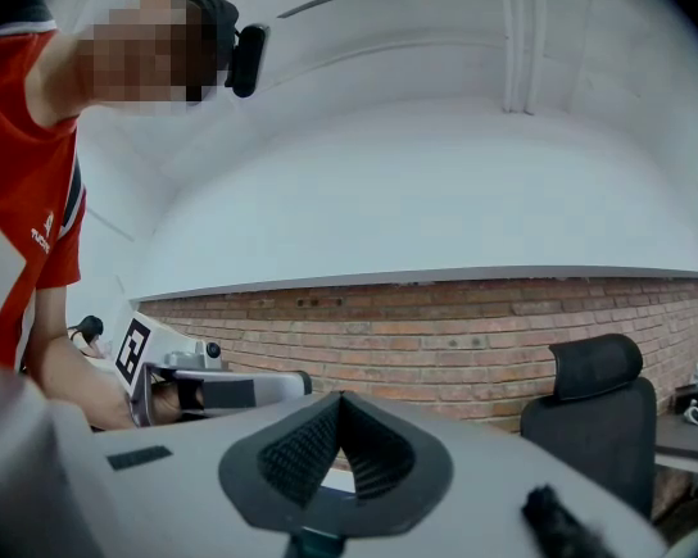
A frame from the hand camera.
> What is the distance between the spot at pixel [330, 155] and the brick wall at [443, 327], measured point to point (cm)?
119.8
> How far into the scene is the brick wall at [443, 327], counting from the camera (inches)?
26.3
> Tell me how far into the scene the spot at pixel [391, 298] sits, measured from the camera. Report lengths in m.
0.777
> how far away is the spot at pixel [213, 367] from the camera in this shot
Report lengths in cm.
16.3
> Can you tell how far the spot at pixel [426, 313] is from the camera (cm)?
70.8
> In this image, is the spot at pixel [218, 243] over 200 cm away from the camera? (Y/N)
N
